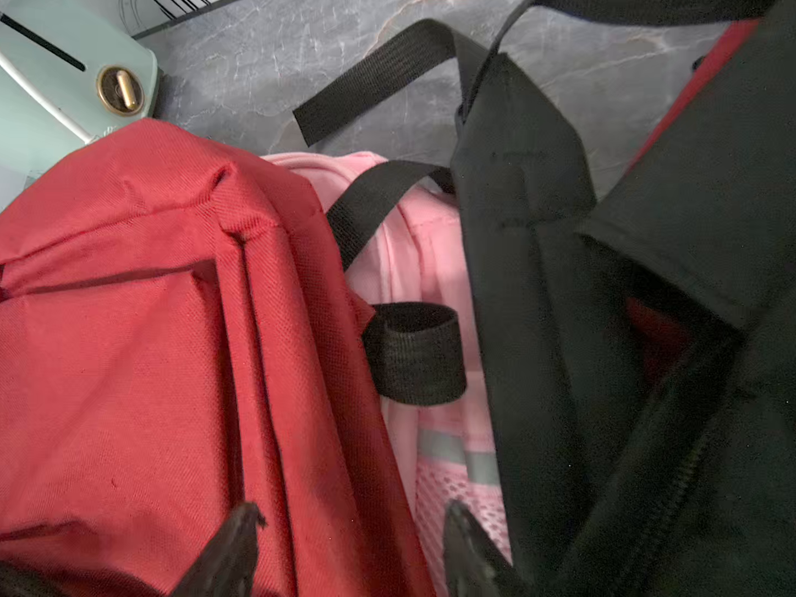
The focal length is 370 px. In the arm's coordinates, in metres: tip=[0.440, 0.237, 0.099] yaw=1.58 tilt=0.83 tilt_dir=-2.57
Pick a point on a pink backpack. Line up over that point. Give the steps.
Pink backpack: at (434, 256)
Spot straight below the gripper: (430, 435)
Gap right in the image ≈ 0.005 m
Gap up in the image ≈ 0.067 m
Image right, in the arm's axes = (cos(yaw), sin(yaw)) = (cos(1.58), sin(1.58)) = (-0.009, 1.000)
Image up, in the arm's axes = (-sin(yaw), cos(yaw)) = (-1.000, -0.009)
Move = gap right × image right + gap up × image up = 0.005 × (-0.009, 1.000) + 0.067 × (-1.000, -0.009) = (-0.067, 0.004) m
New position = tip + move = (0.440, 0.237) + (-0.067, 0.004) = (0.373, 0.241) m
Distance to move = √((-0.067)² + 0.004²) = 0.067 m
Lined up before moving (within 0.02 m)? 0.067 ≥ 0.02, so no
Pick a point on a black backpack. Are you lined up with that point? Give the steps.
Black backpack: at (748, 279)
Spot straight below the gripper: (430, 435)
Gap right in the image ≈ 0.085 m
Gap up in the image ≈ 0.045 m
Image right, in the arm's axes = (cos(yaw), sin(yaw)) = (cos(1.58), sin(1.58)) = (-0.009, 1.000)
Image up, in the arm's axes = (-sin(yaw), cos(yaw)) = (-1.000, -0.009)
Move = gap right × image right + gap up × image up = 0.085 × (-0.009, 1.000) + 0.045 × (-1.000, -0.009) = (-0.046, 0.085) m
New position = tip + move = (0.440, 0.237) + (-0.046, 0.085) = (0.394, 0.322) m
Distance to move = √((-0.046)² + 0.085²) = 0.097 m
Lined up (within 0.02 m)? 0.097 ≥ 0.02, so no
